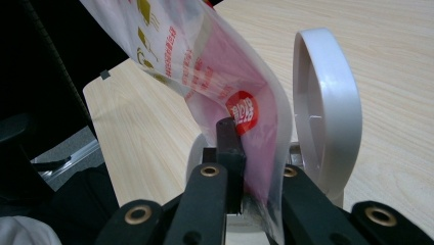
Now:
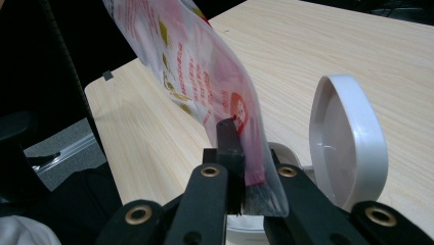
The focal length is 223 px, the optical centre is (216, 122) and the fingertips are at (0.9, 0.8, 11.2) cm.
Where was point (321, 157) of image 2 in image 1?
[308, 131]
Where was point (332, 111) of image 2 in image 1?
[313, 77]
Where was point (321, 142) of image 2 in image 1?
[308, 114]
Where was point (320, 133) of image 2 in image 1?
[305, 104]
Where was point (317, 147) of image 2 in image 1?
[303, 120]
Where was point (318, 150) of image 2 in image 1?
[304, 123]
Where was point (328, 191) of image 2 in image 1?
[313, 164]
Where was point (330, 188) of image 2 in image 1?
[316, 160]
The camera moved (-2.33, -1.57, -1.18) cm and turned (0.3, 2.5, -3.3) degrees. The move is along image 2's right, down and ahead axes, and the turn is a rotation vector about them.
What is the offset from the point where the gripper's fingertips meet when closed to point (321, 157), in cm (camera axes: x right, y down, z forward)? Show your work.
Match in image 1: (308, 131)
Lens distortion: small
With the camera's turn undone = (308, 131) rotated by (-0.3, -2.5, 3.3) degrees = (296, 137)
Disparity in x = 296 − 321 = -25 px
Pixels from centre = 296 − 216 = 80 px
Depth = (focal length × move right − pixels from centre × move ahead) ÷ disparity = (223 × (-2.33) − 80 × (-1.18)) ÷ (-25) = (-519.59 − (-94.4)) ÷ (-25) = -425.19 ÷ (-25) = 17.0 cm
Right of the camera = (x − centre x) × depth ÷ focal length = (321 − 216) × 17.0 ÷ 223 = 8.0 cm
Down from the camera = (y − centre y) × depth ÷ focal length = (157 − 122) × 17.0 ÷ 223 = 2.7 cm
From the fingertips = (right, down, depth) − fingertips = (8.0, 2.7, 17.0) − (0.9, 0.8, 11.2) = (7.1, 1.9, 5.8) cm
Would the fingertips close on that exact spot? no
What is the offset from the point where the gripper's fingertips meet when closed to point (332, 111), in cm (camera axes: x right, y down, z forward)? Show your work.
Match in image 1: (313, 77)
Lens distortion: small
With the camera's turn undone = (313, 77) rotated by (-0.3, -2.5, 3.3) degrees = (304, 84)
Disparity in x = 304 − 332 = -28 px
Pixels from centre = 304 − 216 = 88 px
Depth = (focal length × move right − pixels from centre × move ahead) ÷ disparity = (223 × (-2.33) − 88 × (-1.18)) ÷ (-28) = (-519.59 − (-103.84)) ÷ (-28) = -415.75 ÷ (-28) = 14.8 cm
Right of the camera = (x − centre x) × depth ÷ focal length = (332 − 216) × 14.8 ÷ 223 = 7.7 cm
Down from the camera = (y − centre y) × depth ÷ focal length = (111 − 122) × 14.8 ÷ 223 = -0.7 cm
From the fingertips = (right, down, depth) − fingertips = (7.7, -0.7, 14.8) − (0.9, 0.8, 11.2) = (6.8, -1.5, 3.6) cm
Would the fingertips close on that exact spot? no
